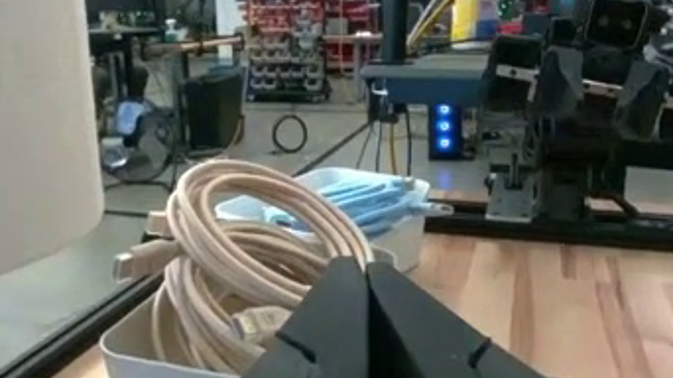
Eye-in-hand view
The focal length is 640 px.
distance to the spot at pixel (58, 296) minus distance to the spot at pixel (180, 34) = -226.1 centimetres
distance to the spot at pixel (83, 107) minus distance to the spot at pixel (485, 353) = 16.6 centimetres
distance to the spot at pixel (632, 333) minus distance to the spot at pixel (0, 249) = 26.4 centimetres
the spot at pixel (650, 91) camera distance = 49.8 centimetres
